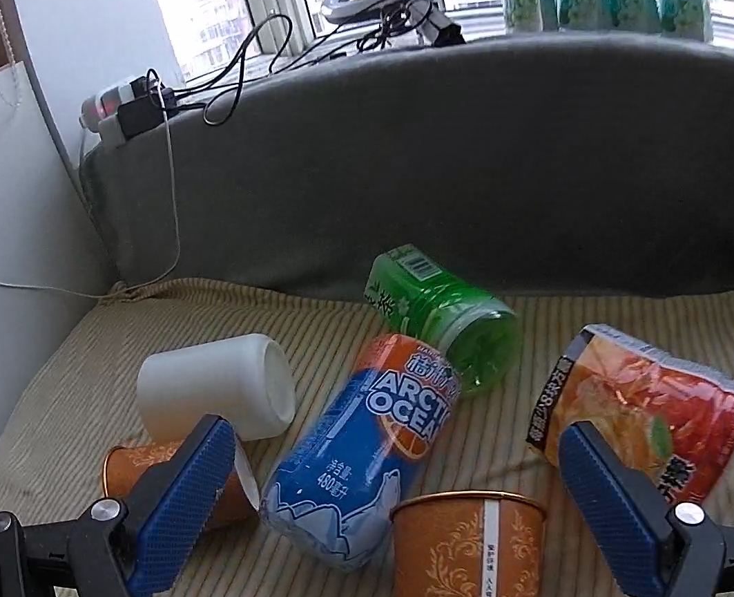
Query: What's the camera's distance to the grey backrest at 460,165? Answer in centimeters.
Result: 32.6cm
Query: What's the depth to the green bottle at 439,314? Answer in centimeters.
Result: 25.0cm
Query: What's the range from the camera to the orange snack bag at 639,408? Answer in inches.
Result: 5.7in
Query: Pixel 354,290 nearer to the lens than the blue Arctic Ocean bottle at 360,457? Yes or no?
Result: no
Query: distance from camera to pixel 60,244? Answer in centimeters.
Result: 50.2cm
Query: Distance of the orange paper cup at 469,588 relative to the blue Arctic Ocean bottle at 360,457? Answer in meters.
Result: 0.081m
